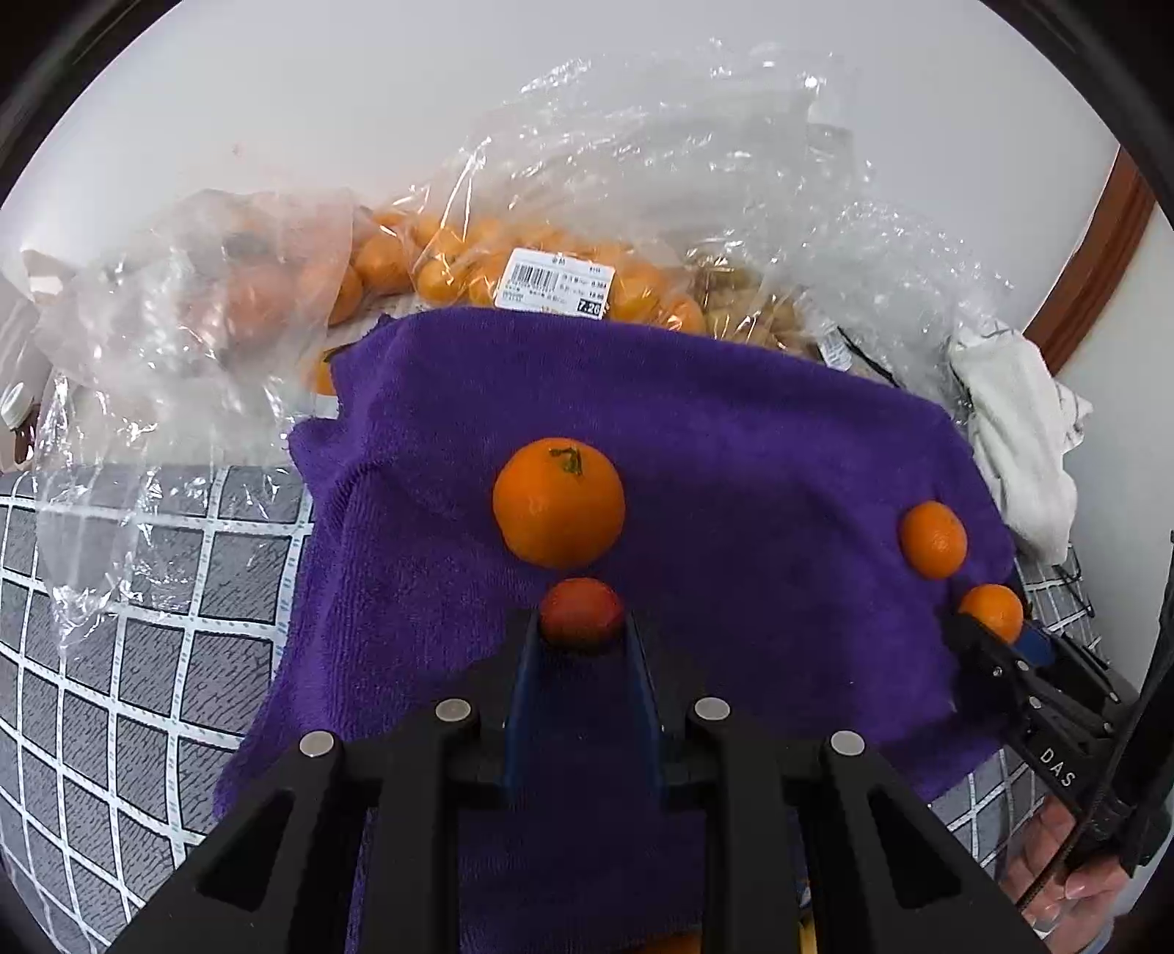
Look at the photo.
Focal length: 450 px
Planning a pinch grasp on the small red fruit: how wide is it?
Approximately 22 mm
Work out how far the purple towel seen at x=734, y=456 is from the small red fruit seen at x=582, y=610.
Approximately 124 mm
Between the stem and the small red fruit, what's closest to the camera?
The small red fruit
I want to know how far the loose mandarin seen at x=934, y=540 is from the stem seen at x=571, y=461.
Approximately 184 mm
